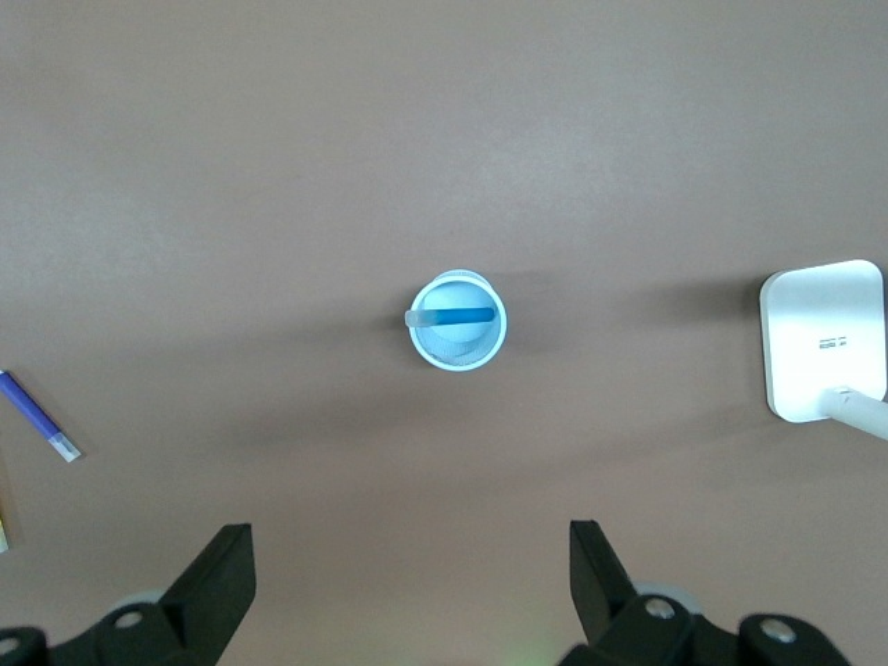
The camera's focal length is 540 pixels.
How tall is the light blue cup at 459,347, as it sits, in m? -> 0.095
